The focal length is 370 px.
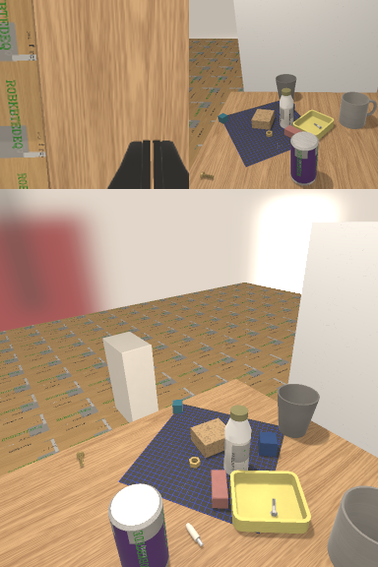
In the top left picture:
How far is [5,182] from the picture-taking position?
1.486 metres

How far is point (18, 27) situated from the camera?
1.228m

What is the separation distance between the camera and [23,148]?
1.418 m

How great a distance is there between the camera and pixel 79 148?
0.304 m
